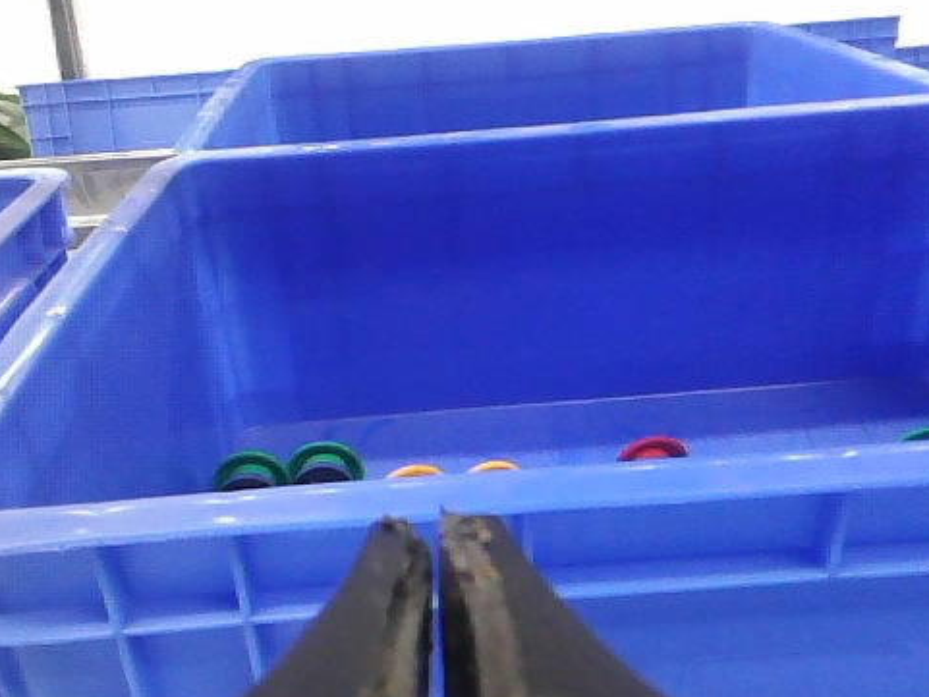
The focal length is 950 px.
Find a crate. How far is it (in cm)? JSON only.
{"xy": [597, 78], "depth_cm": 76.2}
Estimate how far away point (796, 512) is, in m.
0.211
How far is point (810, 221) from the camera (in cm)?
50.5
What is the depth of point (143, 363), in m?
0.379
